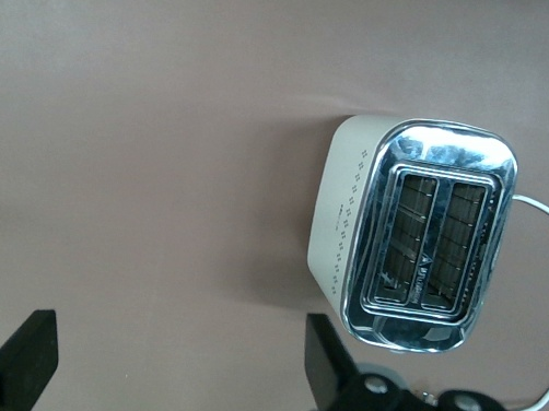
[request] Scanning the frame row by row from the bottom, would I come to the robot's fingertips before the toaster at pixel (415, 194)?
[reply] yes
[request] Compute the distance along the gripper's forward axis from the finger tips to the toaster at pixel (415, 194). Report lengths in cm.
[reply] about 29.2 cm
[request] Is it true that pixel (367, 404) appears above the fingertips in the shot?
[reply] no
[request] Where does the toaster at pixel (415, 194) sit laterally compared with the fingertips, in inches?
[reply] 9.2 in right
